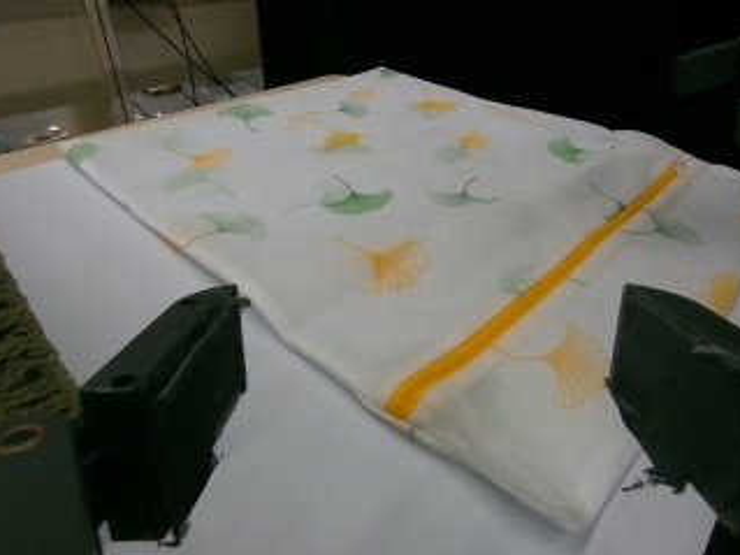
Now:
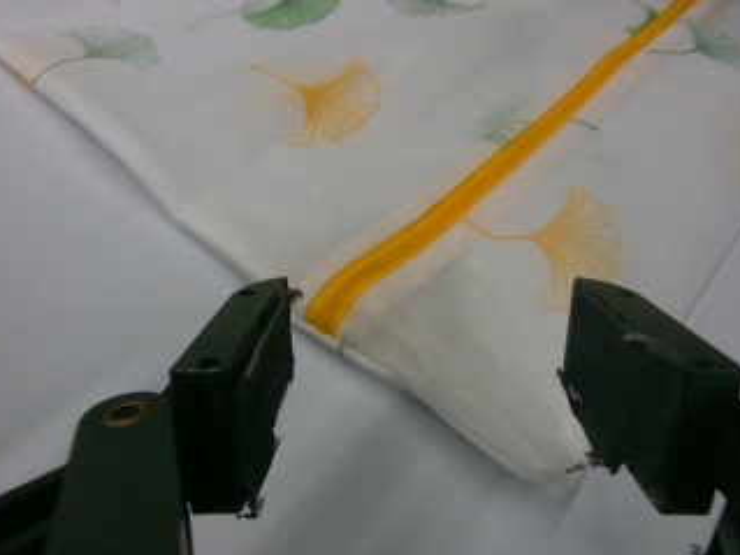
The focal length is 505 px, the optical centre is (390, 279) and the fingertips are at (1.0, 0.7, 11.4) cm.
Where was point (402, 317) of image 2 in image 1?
[455, 408]
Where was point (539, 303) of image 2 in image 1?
[552, 403]
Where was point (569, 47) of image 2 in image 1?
[562, 228]
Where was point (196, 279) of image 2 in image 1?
[303, 384]
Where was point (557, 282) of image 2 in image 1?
[565, 389]
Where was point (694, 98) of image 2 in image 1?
[657, 265]
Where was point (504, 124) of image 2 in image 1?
[518, 281]
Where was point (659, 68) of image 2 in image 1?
[630, 243]
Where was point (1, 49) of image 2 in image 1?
[160, 227]
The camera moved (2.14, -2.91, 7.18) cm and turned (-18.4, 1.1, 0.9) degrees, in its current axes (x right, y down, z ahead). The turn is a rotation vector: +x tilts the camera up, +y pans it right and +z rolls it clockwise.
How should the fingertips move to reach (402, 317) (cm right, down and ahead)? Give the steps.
In image 1: (455, 408)
Lens distortion: small
Corrected for the turn = (455, 408) rotated by (18.4, -1.1, -0.9) degrees = (444, 242)
Parallax in y = 242 - 317 = -75 px
Pixels from centre = 242 - 279 = -37 px
Depth = (focal length * move down - pixels from centre * move ahead) / parallax = (505 * (-2.91) - (-37) * 7.18) / (-75) = (-1469.55 - (-265.66)) / (-75) = -1203.89 / (-75) = 16.1 cm
Right of the camera = (x - centre x) * depth / focal length = (402 - 390) * 16.1 / 505 = 0.4 cm
Down from the camera = (y - centre y) * depth / focal length = (317 - 279) * 16.1 / 505 = 1.2 cm
Offset = (right, down, depth) - fingertips = (0.4, 1.2, 16.1) - (1.0, 0.7, 11.4) = (-0.6, 0.5, 4.7) cm
Between the fingers? no
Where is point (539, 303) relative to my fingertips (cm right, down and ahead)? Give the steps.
In image 1: (552, 403)
Lens distortion: small
Corrected for the turn = (552, 403) rotated by (18.4, -1.1, -0.9) degrees = (538, 236)
Parallax in y = 236 - 303 = -67 px
Pixels from centre = 236 - 279 = -43 px
Depth = (focal length * move down - pixels from centre * move ahead) / parallax = (505 * (-2.91) - (-43) * 7.18) / (-67) = (-1469.55 - (-308.74)) / (-67) = -1160.81 / (-67) = 17.3 cm
Right of the camera = (x - centre x) * depth / focal length = (539 - 390) * 17.3 / 505 = 5.1 cm
Down from the camera = (y - centre y) * depth / focal length = (303 - 279) * 17.3 / 505 = 0.8 cm
Offset = (right, down, depth) - fingertips = (5.1, 0.8, 17.3) - (1.0, 0.7, 11.4) = (4.1, 0.1, 5.9) cm
Between the fingers? no
